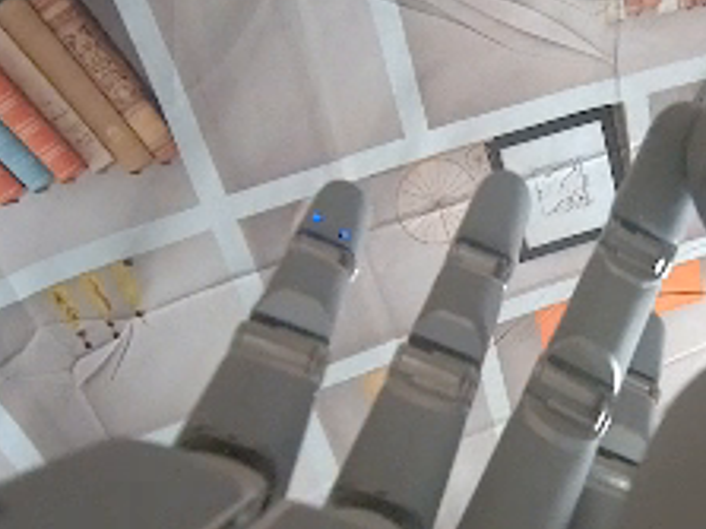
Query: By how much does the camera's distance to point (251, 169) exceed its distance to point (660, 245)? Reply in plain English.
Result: Something like 43.9 cm.
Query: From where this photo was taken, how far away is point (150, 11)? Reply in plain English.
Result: I'd estimate 53.8 cm.
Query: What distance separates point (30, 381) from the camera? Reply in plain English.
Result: That's 60.7 cm.
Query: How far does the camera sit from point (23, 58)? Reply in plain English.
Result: Depth: 54.5 cm.
